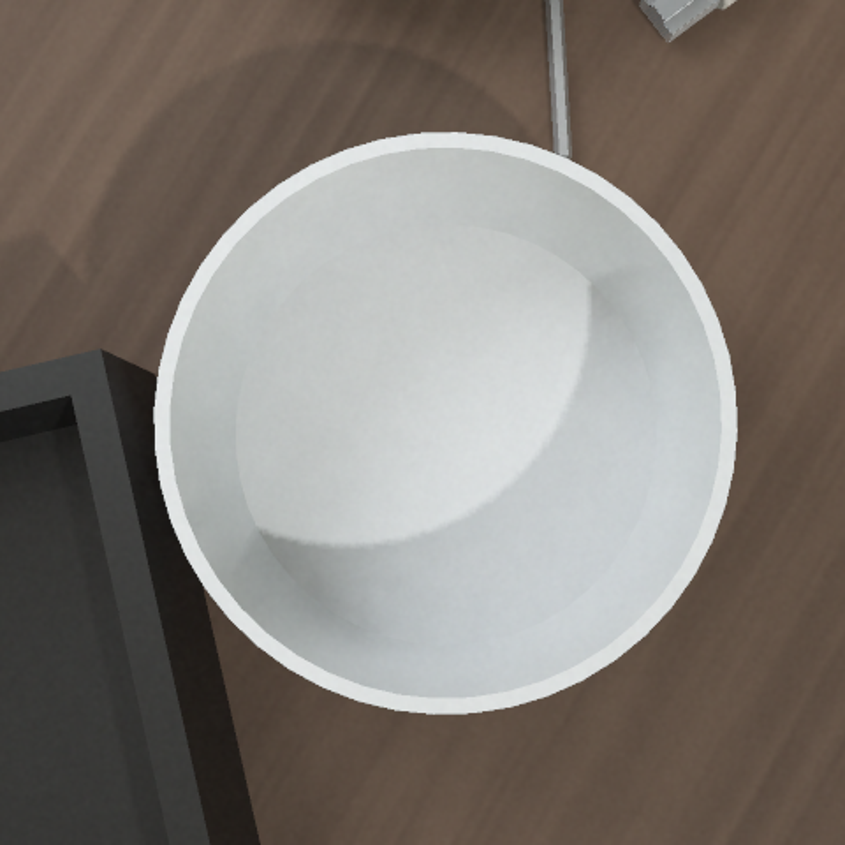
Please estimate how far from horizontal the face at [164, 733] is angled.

0 deg.

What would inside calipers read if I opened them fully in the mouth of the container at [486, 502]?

11 cm.

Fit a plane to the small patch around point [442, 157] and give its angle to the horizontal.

88 deg.

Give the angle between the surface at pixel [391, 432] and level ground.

0 deg.

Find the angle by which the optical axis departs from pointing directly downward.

4 deg.

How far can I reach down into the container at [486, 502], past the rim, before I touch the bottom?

5 cm.

